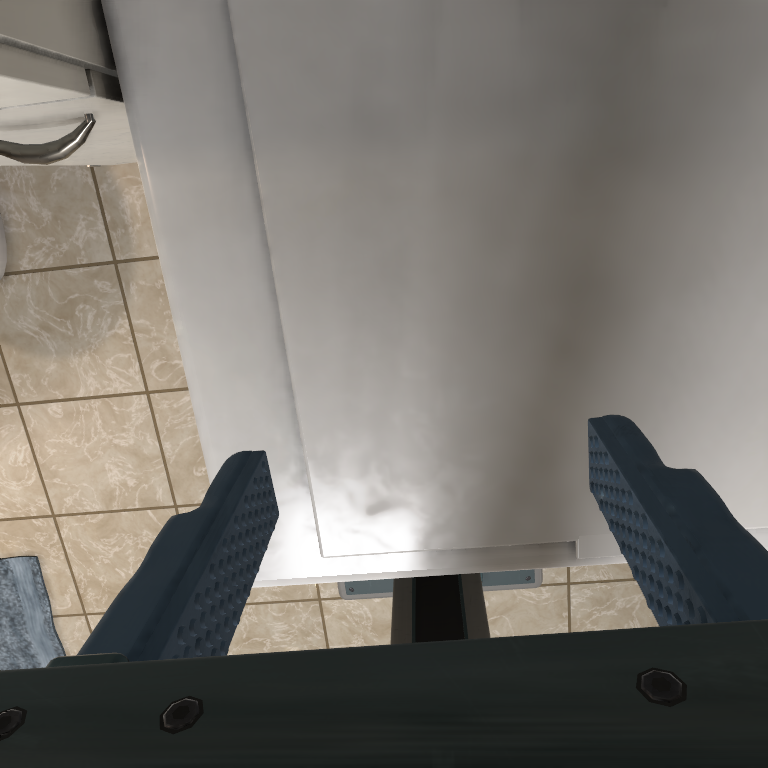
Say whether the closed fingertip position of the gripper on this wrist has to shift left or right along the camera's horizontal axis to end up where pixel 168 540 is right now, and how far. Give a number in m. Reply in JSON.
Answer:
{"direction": "left", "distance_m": 0.054}

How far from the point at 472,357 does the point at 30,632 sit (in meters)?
1.777

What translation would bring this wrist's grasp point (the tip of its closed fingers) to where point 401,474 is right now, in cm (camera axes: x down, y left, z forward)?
(4.8, -0.2, 32.1)

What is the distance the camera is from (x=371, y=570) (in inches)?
20.61

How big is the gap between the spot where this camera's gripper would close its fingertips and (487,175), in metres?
0.298

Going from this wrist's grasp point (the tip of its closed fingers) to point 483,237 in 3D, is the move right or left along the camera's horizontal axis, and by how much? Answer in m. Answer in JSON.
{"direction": "right", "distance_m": 0.056}

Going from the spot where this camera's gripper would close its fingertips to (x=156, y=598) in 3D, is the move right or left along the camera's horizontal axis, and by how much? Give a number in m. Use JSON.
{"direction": "left", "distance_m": 0.050}

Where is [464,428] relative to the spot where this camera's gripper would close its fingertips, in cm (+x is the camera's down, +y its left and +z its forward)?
(1.1, -4.9, 30.6)

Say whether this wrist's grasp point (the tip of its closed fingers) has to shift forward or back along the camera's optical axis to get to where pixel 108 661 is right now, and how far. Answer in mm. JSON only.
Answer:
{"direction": "back", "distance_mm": 71}

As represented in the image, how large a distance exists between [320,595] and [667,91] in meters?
1.492

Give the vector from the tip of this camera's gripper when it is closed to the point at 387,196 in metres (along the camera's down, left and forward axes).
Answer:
(-0.146, 0.009, 0.254)

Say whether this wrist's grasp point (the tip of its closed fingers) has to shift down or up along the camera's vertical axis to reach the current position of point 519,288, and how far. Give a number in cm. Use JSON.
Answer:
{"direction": "up", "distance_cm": 8.7}

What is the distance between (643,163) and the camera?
402 mm

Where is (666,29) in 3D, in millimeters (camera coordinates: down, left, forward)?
(-213, -169, 377)

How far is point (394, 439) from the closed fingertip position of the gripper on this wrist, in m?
0.312

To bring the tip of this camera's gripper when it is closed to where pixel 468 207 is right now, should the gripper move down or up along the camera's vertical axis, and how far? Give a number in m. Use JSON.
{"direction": "up", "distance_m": 0.138}

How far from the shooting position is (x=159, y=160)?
0.423 m

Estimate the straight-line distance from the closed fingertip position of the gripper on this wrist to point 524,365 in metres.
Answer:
0.303

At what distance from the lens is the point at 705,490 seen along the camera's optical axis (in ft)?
0.384

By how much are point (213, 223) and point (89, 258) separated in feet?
3.575
